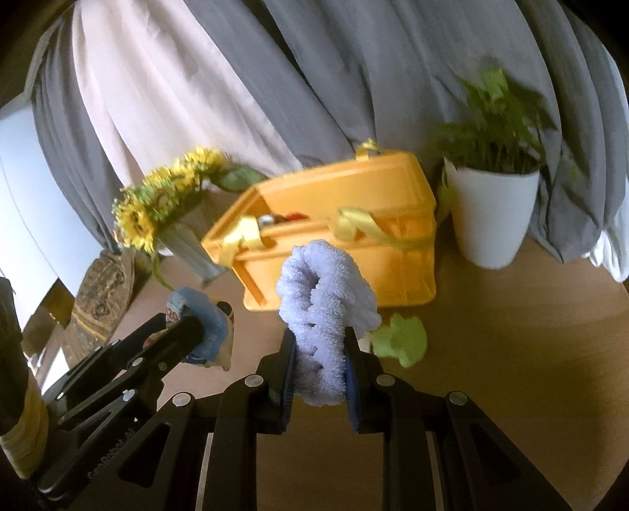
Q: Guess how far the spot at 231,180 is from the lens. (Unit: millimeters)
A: 437 millimeters
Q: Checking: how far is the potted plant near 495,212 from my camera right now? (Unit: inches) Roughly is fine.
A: 9 inches
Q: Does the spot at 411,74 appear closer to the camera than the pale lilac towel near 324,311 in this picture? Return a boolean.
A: False
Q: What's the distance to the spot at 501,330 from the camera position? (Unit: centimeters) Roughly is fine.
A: 23 centimeters
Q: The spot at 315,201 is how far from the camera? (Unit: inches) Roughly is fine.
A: 16 inches
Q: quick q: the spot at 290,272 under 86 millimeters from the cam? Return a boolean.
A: False
